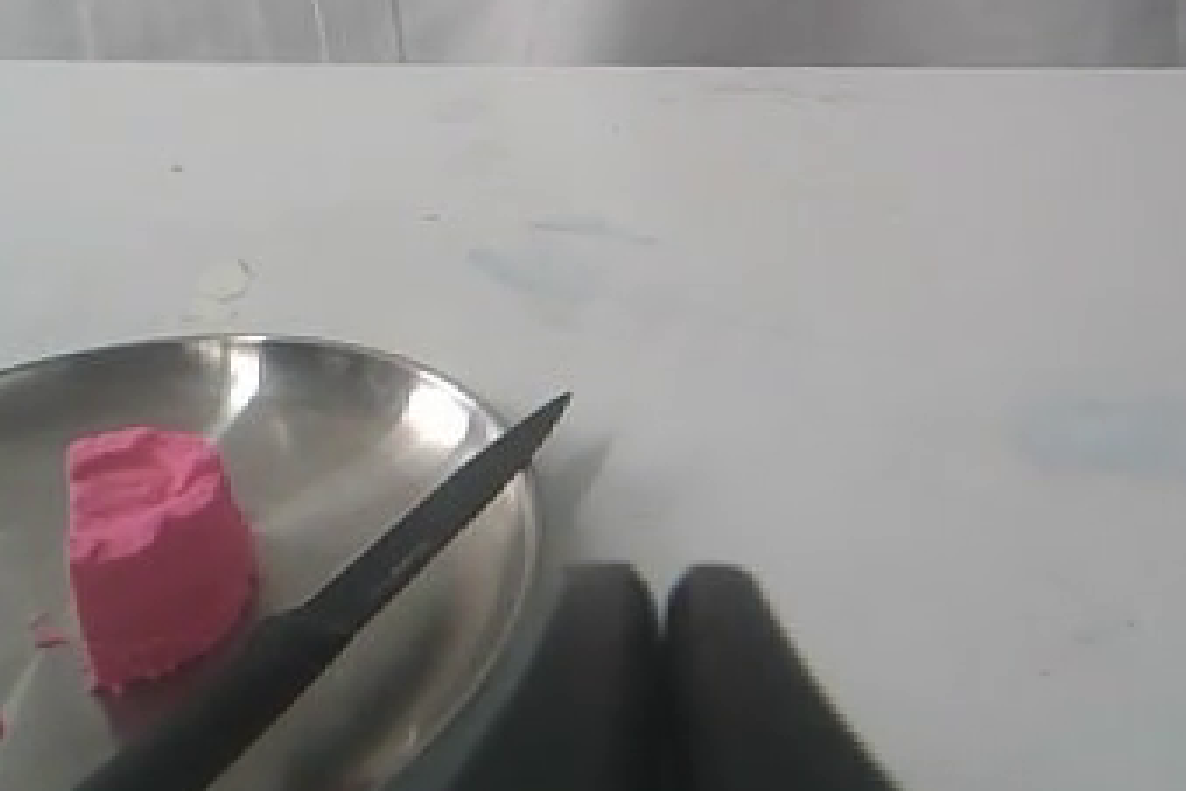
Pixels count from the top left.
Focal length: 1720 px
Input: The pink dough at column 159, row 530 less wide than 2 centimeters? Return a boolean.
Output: False
